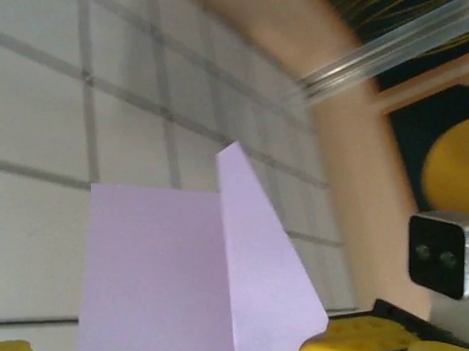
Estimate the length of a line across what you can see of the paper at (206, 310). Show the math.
Actual span: about 12.2 cm
Endpoints: (80, 310), (323, 310)
Span in pixels = 323 - 80 = 243 px
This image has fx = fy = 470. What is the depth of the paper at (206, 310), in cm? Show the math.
Distance = focal length * actual span / span in pixels = 470 * 12.2 / 243 = 23.6 cm
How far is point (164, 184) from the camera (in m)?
0.432
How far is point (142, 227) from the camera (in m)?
0.246
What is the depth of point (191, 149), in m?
0.489
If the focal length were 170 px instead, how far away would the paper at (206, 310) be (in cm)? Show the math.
Distance = focal length * actual span / span in pixels = 170 * 12.2 / 243 = 8.5 cm
